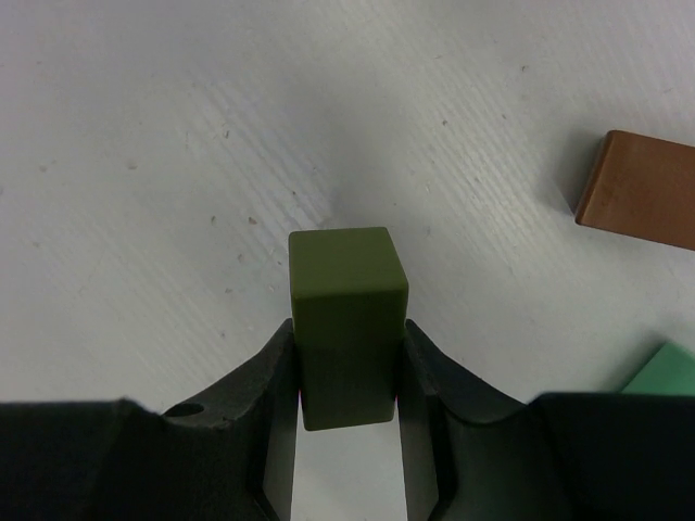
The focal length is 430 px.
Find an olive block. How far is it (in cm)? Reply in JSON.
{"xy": [349, 282], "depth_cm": 10.7}
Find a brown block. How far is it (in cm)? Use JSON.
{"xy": [641, 189], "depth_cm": 12.4}
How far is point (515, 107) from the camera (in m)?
0.14
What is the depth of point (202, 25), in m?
0.14
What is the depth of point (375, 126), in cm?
14.7
